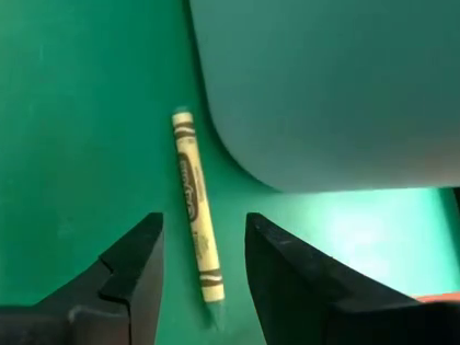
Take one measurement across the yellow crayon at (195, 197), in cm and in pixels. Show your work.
True size: about 8.0 cm
Opposite edges: (180, 110), (215, 302)
Apparent size = sqrt((215 - 180)^2 + (302 - 110)^2) = 195 px
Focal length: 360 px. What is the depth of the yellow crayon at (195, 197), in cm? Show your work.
Distance = focal length * true size / apparent size = 360 * 8.0 / 195 = 14.8 cm
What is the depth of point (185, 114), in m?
0.15
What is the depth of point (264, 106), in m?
0.13
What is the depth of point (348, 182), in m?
0.13
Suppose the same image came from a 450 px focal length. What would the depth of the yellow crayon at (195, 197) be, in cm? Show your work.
Distance = focal length * true size / apparent size = 450 * 8.0 / 195 = 18.5 cm
